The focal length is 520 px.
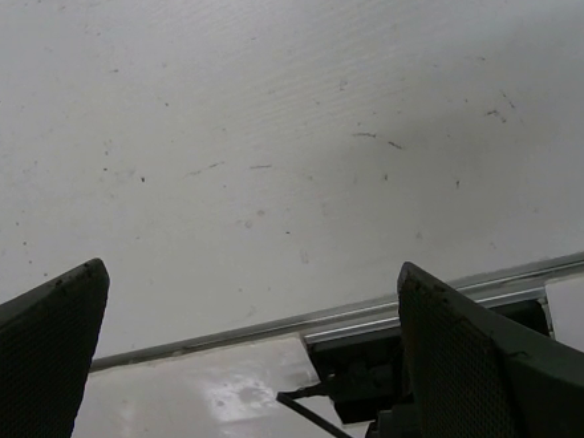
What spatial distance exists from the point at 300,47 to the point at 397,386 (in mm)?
288

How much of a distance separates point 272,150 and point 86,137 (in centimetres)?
14.5

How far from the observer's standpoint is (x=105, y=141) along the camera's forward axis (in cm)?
39.4

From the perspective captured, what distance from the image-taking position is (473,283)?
0.421 m

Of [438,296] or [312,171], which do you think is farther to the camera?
[312,171]

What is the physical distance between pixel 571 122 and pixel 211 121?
24.4 cm

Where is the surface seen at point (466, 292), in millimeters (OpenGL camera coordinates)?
(141, -60, -427)

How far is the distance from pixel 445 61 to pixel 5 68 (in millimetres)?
312

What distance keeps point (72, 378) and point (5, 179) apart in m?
0.362

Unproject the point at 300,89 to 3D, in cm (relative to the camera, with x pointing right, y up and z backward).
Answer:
(0.6, 8.9, -35.7)

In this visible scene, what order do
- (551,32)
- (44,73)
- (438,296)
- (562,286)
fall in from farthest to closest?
(562,286)
(44,73)
(551,32)
(438,296)

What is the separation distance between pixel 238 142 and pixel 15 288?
27.7 cm

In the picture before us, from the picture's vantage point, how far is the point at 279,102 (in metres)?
0.363

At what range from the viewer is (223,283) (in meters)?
0.451

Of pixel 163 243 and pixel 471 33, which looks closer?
pixel 471 33

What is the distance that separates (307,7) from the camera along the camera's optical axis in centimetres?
33.0

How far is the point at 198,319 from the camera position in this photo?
477 mm

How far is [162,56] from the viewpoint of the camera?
35.6 centimetres

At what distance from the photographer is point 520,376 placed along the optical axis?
0.251 feet

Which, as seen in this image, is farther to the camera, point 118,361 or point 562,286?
point 118,361

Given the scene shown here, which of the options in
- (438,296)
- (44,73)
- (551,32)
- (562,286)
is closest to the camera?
(438,296)

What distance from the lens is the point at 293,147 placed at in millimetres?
379

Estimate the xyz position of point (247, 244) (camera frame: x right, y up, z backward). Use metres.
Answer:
(-0.037, -0.021, -0.428)
